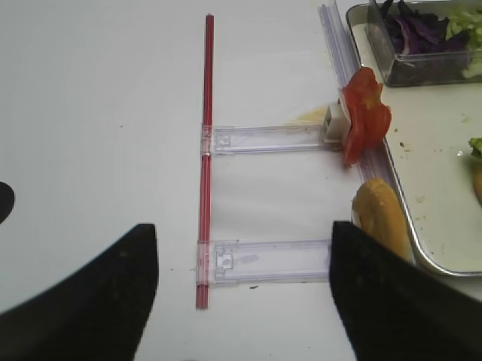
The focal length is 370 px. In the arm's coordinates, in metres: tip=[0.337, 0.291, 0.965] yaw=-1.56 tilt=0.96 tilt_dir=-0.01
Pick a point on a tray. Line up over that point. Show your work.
Tray: pixel (422, 259)
Where the gripper would land: (236, 343)
Error right in the picture ~ 0.157 m
Error up in the picture ~ 0.059 m
Picture right, in the arm's axes = (cos(yaw), sin(yaw)) = (cos(-1.56), sin(-1.56)) = (0.011, -1.000)
Picture up, in the arm's axes = (-sin(yaw), cos(yaw)) = (1.000, 0.011)
Move = error right * picture right + error up * picture up = 0.157 * (0.011, -1.000) + 0.059 * (1.000, 0.011) = (0.061, -0.156) m
New position = tip + move = (0.337, 0.291) + (0.061, -0.156) = (0.398, 0.135) m
Length of the move = sqrt(0.061**2 + (-0.156)**2) = 0.168 m
Lined up to begin with (within 0.02 m)? 0.168 >= 0.02, so no
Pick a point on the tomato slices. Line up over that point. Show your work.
Tomato slices: pixel (364, 114)
Where the gripper would land: (236, 343)
Error right in the picture ~ 0.125 m
Error up in the picture ~ 0.195 m
Picture right, in the arm's axes = (cos(yaw), sin(yaw)) = (cos(-1.56), sin(-1.56)) = (0.011, -1.000)
Picture up, in the arm's axes = (-sin(yaw), cos(yaw)) = (1.000, 0.011)
Move = error right * picture right + error up * picture up = 0.125 * (0.011, -1.000) + 0.195 * (1.000, 0.011) = (0.196, -0.123) m
New position = tip + move = (0.337, 0.291) + (0.196, -0.123) = (0.533, 0.168) m
Length of the move = sqrt(0.196**2 + (-0.123)**2) = 0.231 m
Lined up to begin with (within 0.02 m)? 0.231 >= 0.02, so no
